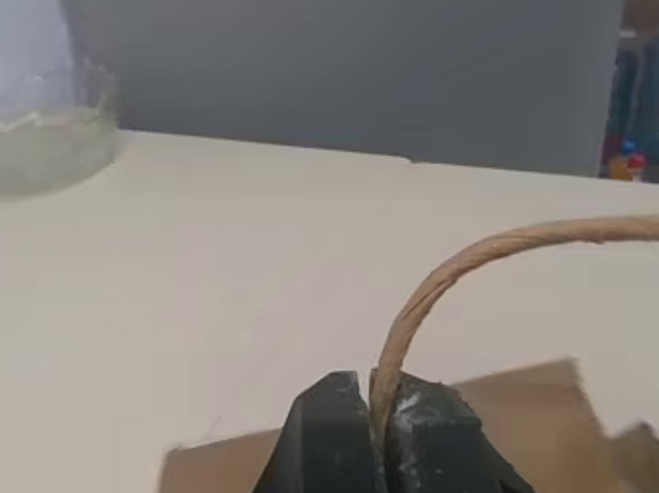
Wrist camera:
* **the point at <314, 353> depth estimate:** 42.1 centimetres.
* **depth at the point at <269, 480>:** 7.3 centimetres.
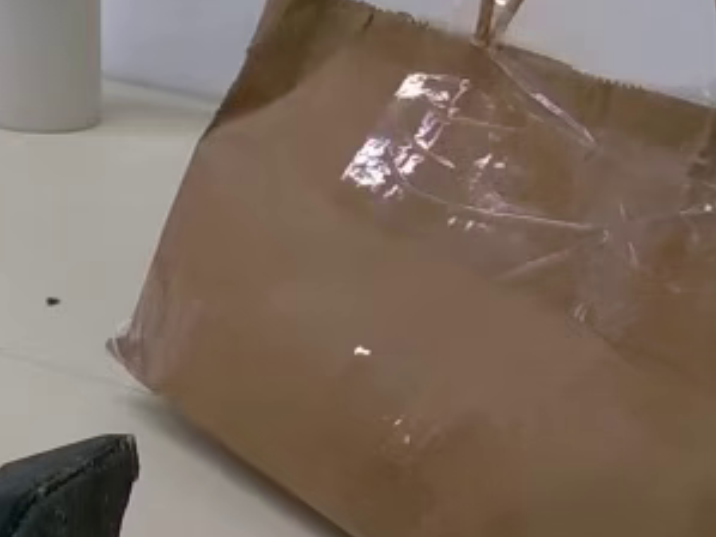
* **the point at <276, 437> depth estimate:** 25.2 centimetres.
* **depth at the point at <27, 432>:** 27.8 centimetres.
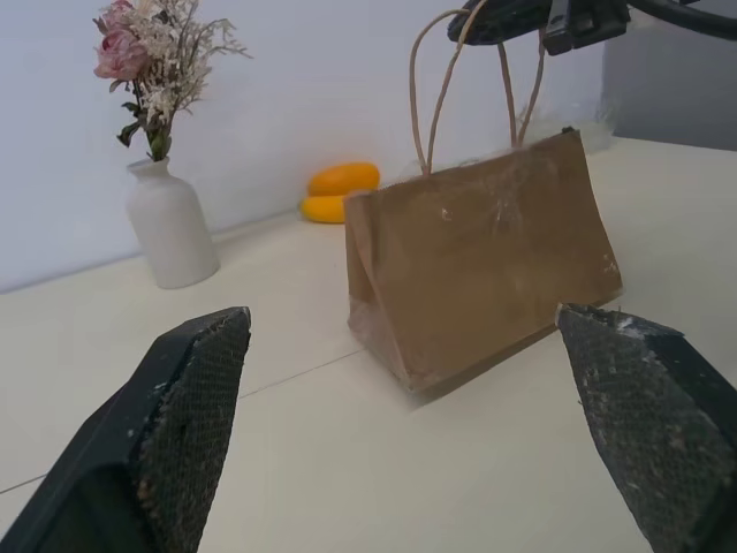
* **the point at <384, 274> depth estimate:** 28.0 centimetres.
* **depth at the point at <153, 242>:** 50.9 centimetres.
